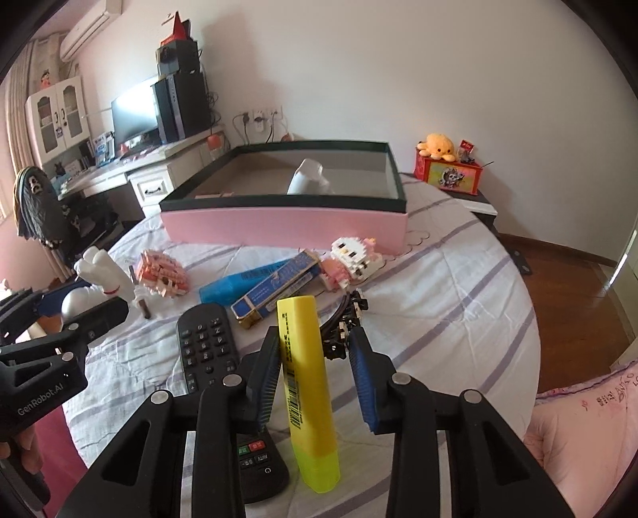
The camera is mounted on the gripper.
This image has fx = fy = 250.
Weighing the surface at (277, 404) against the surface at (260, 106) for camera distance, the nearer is the surface at (277, 404).
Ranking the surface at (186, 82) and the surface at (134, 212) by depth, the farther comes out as the surface at (134, 212).
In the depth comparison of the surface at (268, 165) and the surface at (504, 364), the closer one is the surface at (504, 364).
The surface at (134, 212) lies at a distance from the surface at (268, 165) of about 86 inches.
